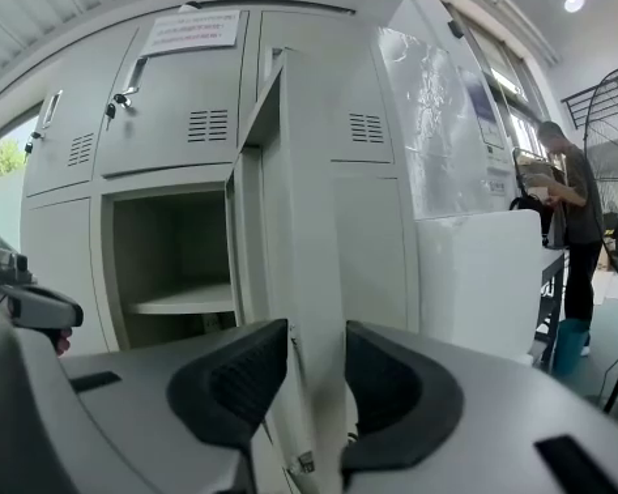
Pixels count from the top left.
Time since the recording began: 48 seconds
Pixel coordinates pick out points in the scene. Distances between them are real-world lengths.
Q1. Please determine how far apart point (158, 86) and point (480, 252) are.
A1. Estimated: 723 mm.

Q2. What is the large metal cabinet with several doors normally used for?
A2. It is normally used for storing belongings or supplies.

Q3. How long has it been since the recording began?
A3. 48 seconds

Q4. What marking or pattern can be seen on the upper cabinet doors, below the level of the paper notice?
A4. Rows of short horizontal vent slots

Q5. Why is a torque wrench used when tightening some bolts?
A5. It lets you tighten a bolt to a set torque so it is neither too loose nor too tight.

Q6. In three-dimensional space, how far apart are the door at (295, 225) and point (450, 77)?
A6. Just about 874 mm.

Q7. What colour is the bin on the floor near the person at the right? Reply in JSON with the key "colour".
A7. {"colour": "teal"}

